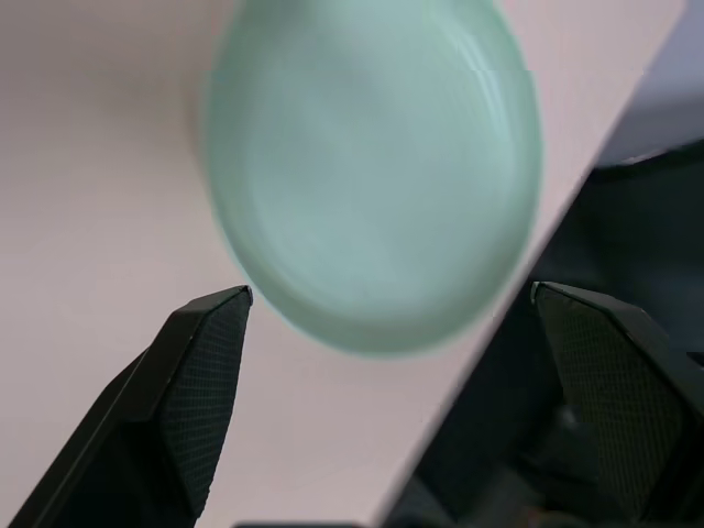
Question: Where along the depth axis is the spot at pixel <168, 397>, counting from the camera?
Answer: 6.3 cm or so.

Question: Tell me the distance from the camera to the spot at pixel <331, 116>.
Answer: 20.3 cm, roughly.

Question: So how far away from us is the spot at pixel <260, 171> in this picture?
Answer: Looks like 18.7 cm.

